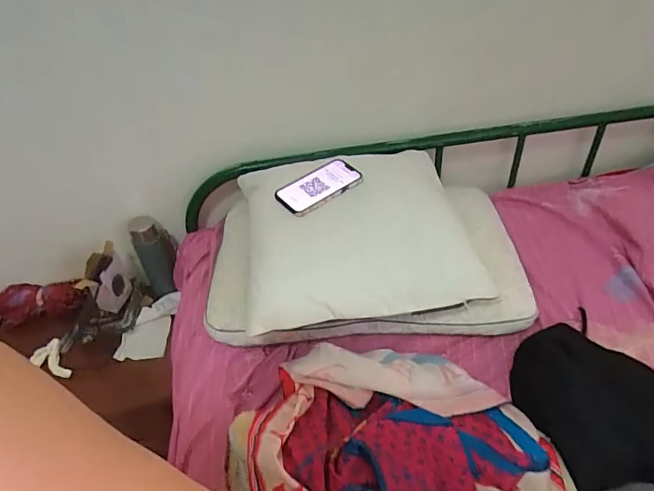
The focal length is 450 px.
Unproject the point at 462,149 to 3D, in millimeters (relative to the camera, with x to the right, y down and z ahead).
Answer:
(306, -216, 1024)

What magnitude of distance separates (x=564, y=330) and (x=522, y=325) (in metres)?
0.070

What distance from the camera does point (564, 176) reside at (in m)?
1.132

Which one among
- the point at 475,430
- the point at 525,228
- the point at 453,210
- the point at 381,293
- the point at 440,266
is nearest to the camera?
the point at 475,430

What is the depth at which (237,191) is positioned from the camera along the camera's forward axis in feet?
3.305

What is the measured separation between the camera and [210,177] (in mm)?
993

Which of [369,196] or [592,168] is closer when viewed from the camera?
[369,196]

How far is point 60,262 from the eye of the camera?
107.9cm

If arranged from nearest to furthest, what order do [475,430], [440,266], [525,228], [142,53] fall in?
[142,53]
[475,430]
[440,266]
[525,228]

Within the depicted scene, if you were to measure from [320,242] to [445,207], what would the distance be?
0.945 feet

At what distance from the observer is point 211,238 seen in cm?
102.8

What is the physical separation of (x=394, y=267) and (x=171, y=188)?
549 mm

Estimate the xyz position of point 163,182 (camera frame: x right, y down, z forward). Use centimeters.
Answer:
(-36.1, -14.0, 100.1)

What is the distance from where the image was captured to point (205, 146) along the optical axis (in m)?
0.911

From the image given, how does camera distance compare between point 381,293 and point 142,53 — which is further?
point 381,293

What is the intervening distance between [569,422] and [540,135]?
0.615 meters

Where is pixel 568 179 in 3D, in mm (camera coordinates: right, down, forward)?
(592, -161, 1115)

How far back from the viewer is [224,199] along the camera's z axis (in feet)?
3.384

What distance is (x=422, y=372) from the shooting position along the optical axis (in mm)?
699

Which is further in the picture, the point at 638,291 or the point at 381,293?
the point at 638,291

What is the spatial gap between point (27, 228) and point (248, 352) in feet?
2.048

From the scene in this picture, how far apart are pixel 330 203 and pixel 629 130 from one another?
0.732 meters

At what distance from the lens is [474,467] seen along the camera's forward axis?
1.995 ft
